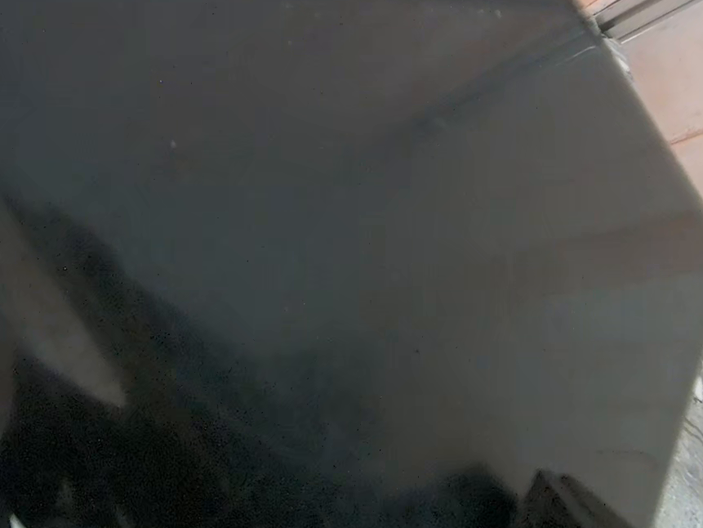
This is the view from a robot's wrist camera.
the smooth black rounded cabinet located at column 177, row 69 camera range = 3.7 inches
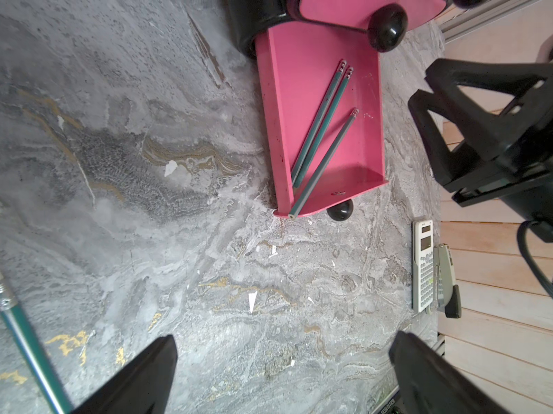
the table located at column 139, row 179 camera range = 6.4 inches
